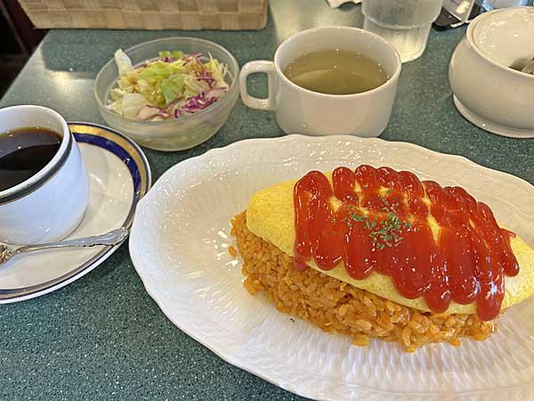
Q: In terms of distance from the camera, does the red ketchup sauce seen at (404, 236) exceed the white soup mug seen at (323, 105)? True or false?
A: False.
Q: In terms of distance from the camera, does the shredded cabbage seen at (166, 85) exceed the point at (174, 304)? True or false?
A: True.
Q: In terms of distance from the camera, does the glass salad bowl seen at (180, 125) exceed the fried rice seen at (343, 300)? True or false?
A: True.
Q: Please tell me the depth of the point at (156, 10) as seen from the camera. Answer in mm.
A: 663 mm.
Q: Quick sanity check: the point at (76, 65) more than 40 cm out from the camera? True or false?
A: True.
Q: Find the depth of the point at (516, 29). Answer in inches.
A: 21.5 in.
